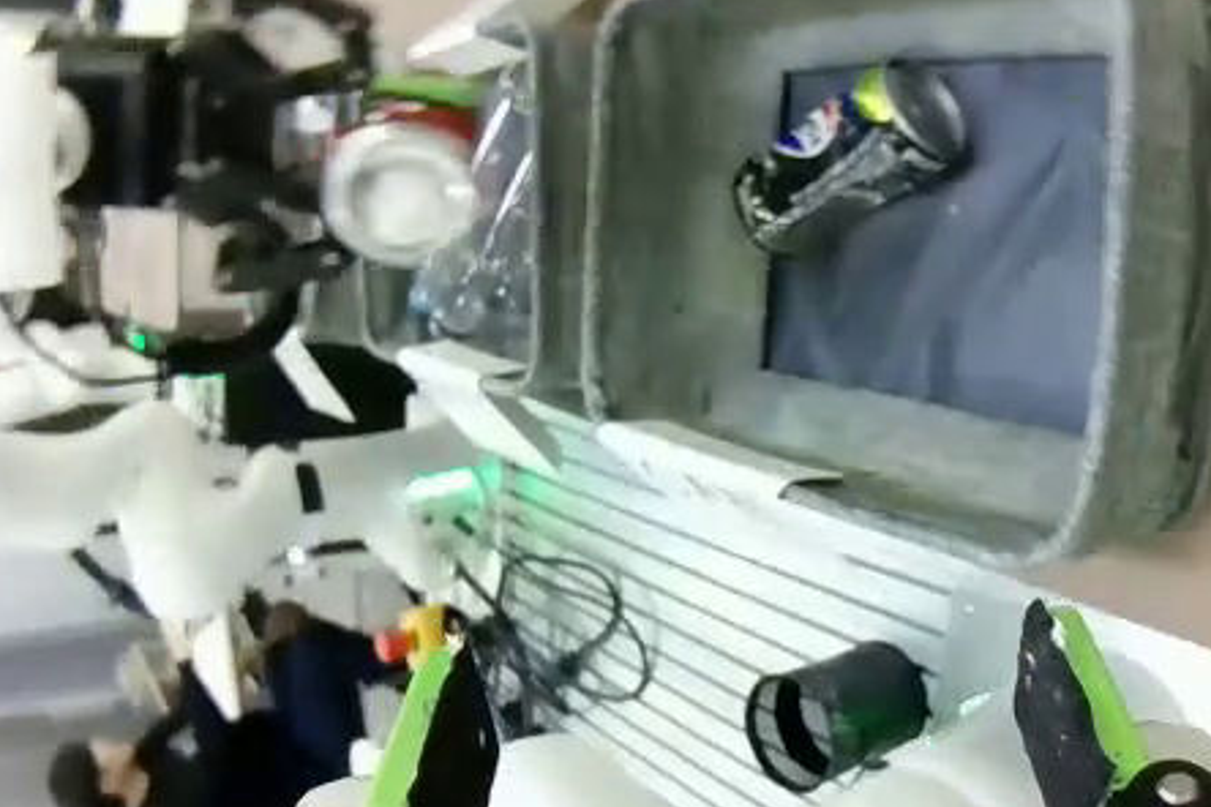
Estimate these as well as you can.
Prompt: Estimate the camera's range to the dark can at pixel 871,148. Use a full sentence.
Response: The camera is separated from the dark can at pixel 871,148 by 0.425 metres.

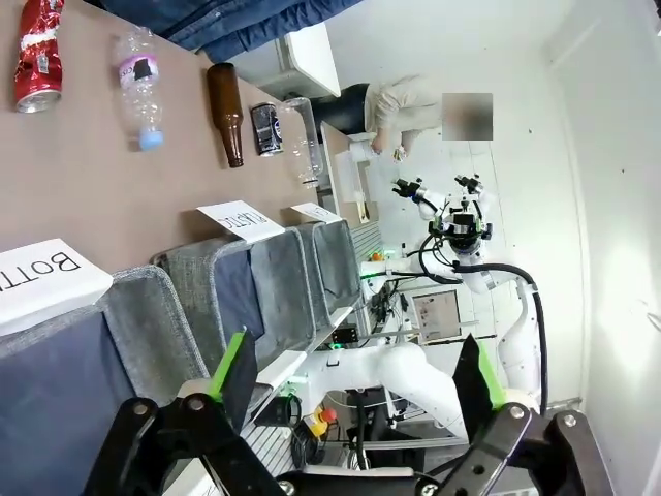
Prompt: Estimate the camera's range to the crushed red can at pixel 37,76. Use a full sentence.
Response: The camera is separated from the crushed red can at pixel 37,76 by 0.248 metres.

